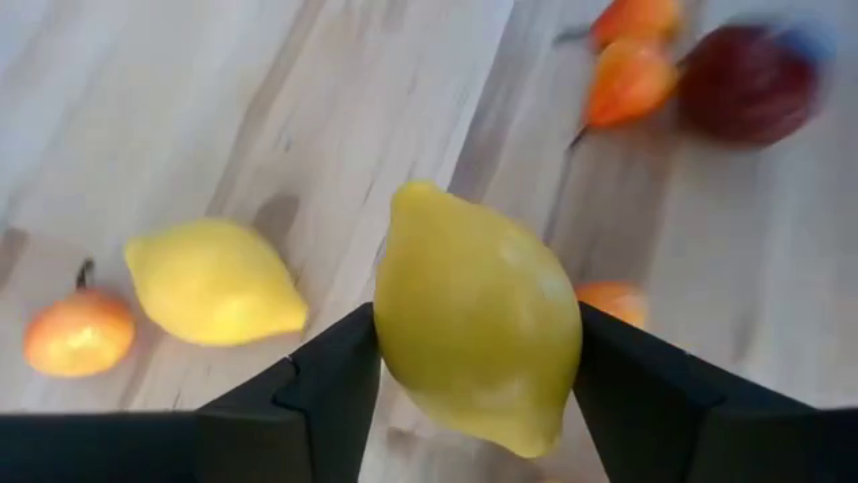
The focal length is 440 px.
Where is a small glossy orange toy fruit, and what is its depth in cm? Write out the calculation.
Location: (78, 336)
Edges: (52, 305), (116, 364)
Apparent span = sqrt((116 - 52)^2 + (364 - 305)^2) = 87 px
True span ≈ 3.0 cm
Depth = focal length * true span / apparent span = 440 * 3.0 / 87 = 15.2 cm
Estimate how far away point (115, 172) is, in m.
0.19
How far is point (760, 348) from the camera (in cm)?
16.5
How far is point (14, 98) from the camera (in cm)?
20.1
